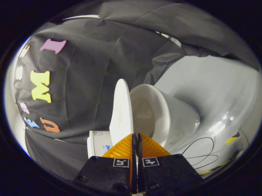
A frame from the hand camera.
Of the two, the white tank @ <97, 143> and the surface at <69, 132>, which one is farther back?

surface at <69, 132>

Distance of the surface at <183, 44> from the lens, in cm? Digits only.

52.1

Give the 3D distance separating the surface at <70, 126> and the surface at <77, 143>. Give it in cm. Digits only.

48.0

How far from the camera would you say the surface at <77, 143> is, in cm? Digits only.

113.9

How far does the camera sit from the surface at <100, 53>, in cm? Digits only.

69.8

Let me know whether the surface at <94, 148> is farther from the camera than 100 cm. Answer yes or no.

no

